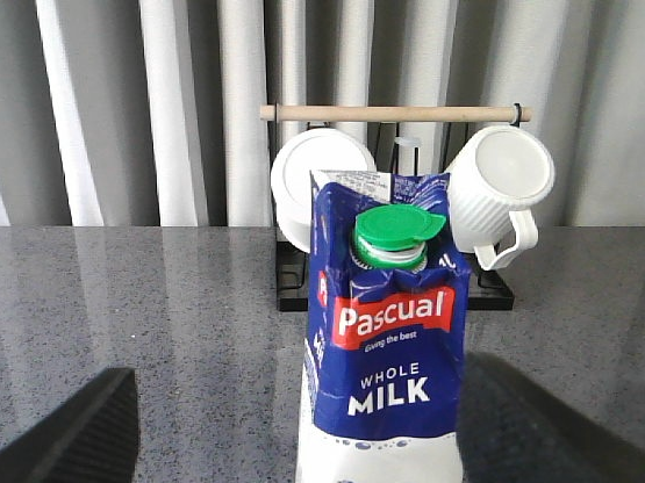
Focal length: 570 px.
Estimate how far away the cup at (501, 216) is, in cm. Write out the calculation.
Physical size: about 11.8 cm
Edge pixels: (498, 125), (504, 266)
Size in the image = sqrt((504 - 498)^2 + (266 - 125)^2) = 141 px
Distance from the camera = focal length * physical size / size in the image = 570 * 11.8 / 141 = 47.7 cm
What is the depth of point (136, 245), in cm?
65.1
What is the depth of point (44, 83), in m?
0.657
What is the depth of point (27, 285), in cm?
56.6
